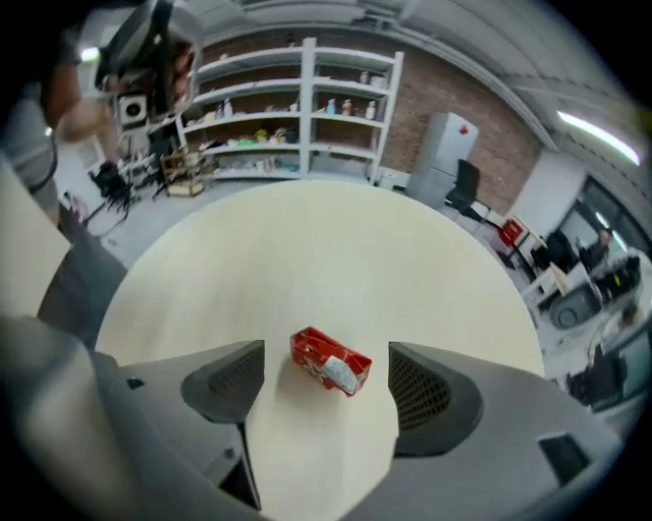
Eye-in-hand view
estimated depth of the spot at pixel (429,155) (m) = 1.79
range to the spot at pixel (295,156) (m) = 2.21
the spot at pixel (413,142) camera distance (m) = 1.96
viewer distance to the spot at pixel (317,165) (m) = 2.38
